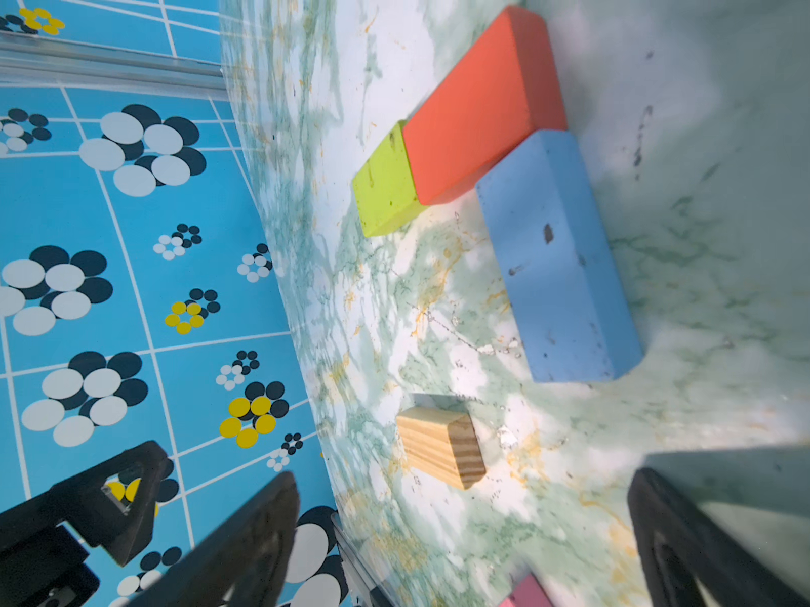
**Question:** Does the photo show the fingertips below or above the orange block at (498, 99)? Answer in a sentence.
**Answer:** The fingertips appear below the orange block at (498, 99) in the photo.

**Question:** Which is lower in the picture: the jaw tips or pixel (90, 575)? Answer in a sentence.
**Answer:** In the picture, pixel (90, 575) appears lower than the jaw tips.

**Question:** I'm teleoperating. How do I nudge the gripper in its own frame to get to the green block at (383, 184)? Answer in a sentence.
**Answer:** Measured from the fingertips in the gripper's frame, the green block at (383, 184) lies 34 mm left, 62 mm up and 96 mm forward.

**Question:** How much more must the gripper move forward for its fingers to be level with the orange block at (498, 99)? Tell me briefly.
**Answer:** 42 mm along the approach axis.

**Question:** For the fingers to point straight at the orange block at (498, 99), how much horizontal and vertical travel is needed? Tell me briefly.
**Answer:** 11 mm right and 91 mm up, roughly.

